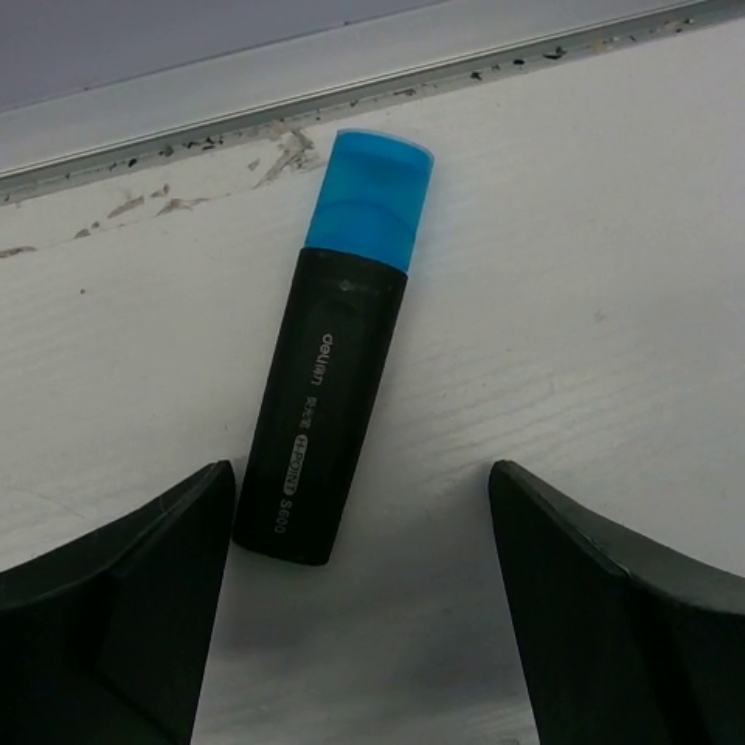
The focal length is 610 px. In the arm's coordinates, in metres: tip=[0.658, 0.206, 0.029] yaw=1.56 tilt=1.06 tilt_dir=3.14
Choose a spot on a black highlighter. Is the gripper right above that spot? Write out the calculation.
Black highlighter: at (323, 404)
Where the gripper would land: (360, 455)
Error right in the picture ≈ -0.008 m
Error up in the picture ≈ 0.011 m
Picture right, in the arm's axes = (cos(yaw), sin(yaw)) = (cos(1.56), sin(1.56)) = (0.011, 1.000)
Picture up, in the arm's axes = (-sin(yaw), cos(yaw)) = (-1.000, 0.011)
Move = error right · picture right + error up · picture up = -0.008 · (0.011, 1.000) + 0.011 · (-1.000, 0.011) = (-0.011, -0.008) m
Goal = tip + move = (0.658, 0.206) + (-0.011, -0.008) = (0.647, 0.198) m
Length of the move = √((-0.011)² + (-0.008)²) = 0.014 m
Lined up (within 0.02 m)? 0.014 < 0.02, so yes
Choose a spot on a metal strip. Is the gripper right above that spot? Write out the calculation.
Metal strip: at (323, 93)
Where the gripper would land: (360, 455)
Error right in the picture ≈ -0.010 m
Error up in the picture ≈ 0.104 m
Picture right, in the arm's axes = (cos(yaw), sin(yaw)) = (cos(1.56), sin(1.56)) = (0.011, 1.000)
Picture up, in the arm's axes = (-sin(yaw), cos(yaw)) = (-1.000, 0.011)
Move = error right · picture right + error up · picture up = -0.010 · (0.011, 1.000) + 0.104 · (-1.000, 0.011) = (-0.104, -0.009) m
Goal = tip + move = (0.658, 0.206) + (-0.104, -0.009) = (0.554, 0.197) m
Length of the move = √((-0.104)² + (-0.009)²) = 0.104 m
Lined up (within 0.02 m)? 0.104 ≥ 0.02, so no
